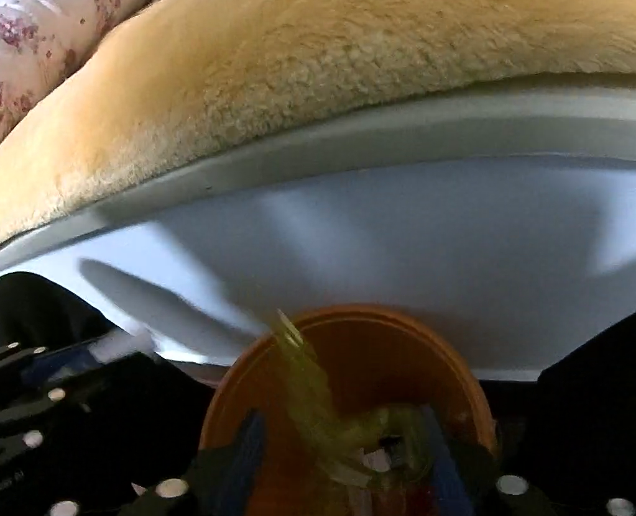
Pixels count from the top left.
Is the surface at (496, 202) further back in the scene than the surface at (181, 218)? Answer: no
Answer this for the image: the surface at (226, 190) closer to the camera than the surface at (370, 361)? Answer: yes
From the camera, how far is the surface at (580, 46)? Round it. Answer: 3 in.
